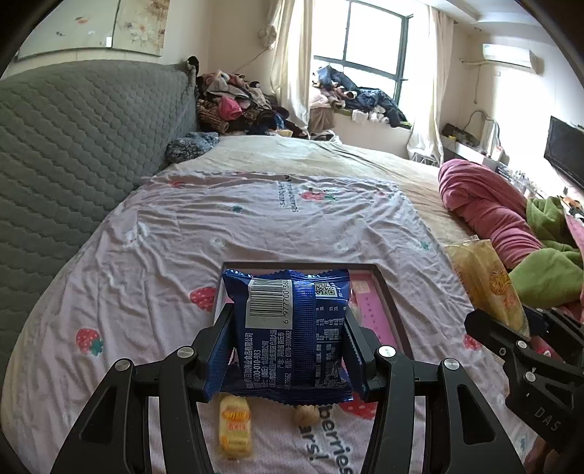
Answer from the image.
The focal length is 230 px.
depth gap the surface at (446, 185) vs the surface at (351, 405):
475 mm
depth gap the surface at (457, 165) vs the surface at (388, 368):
601 mm
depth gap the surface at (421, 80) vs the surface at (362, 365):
1755 mm
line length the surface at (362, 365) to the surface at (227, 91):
1886 mm
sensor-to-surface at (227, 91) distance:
1380 mm
